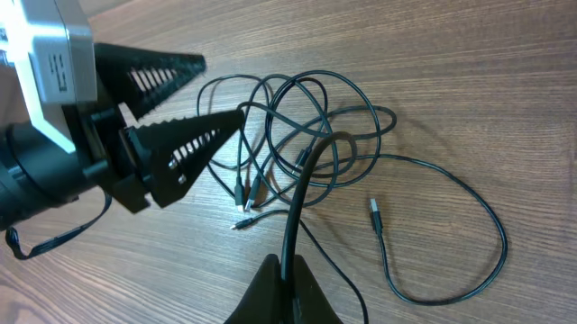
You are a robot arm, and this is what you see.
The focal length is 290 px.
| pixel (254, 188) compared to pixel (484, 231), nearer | Pixel (484, 231). |
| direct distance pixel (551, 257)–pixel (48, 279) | 70.0 cm. |
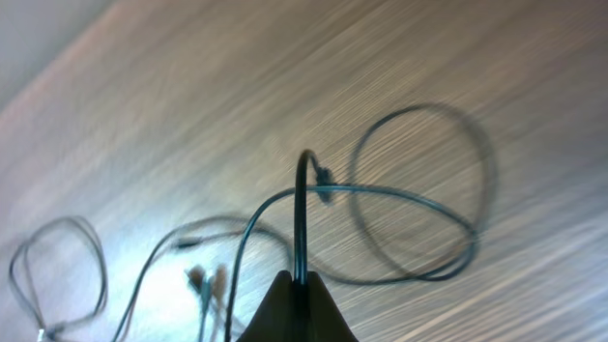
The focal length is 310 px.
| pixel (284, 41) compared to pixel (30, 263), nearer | Pixel (284, 41). |
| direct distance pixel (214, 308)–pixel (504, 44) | 36.0 cm. |
